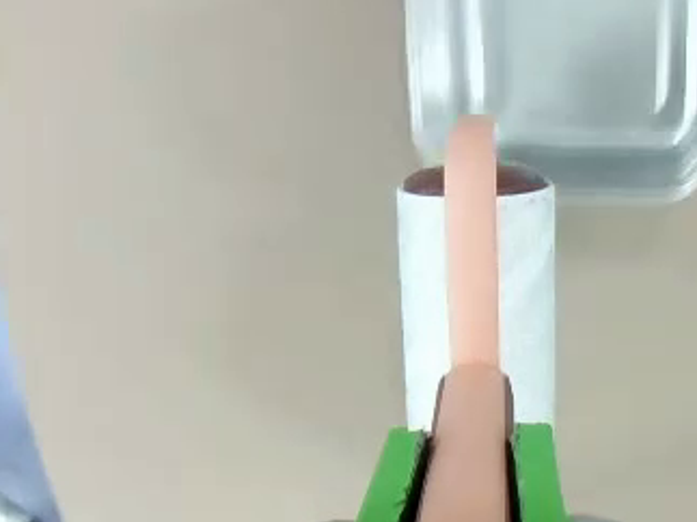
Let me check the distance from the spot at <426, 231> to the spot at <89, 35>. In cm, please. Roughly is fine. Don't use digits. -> thirty-three centimetres
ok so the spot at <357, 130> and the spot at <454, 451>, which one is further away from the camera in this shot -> the spot at <357, 130>
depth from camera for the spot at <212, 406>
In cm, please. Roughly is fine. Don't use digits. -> forty-nine centimetres
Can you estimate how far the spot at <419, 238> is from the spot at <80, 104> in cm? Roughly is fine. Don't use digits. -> thirty-four centimetres
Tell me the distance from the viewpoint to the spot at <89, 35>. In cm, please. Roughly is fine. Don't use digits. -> forty-four centimetres
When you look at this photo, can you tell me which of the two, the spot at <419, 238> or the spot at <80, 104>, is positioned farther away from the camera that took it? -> the spot at <80, 104>
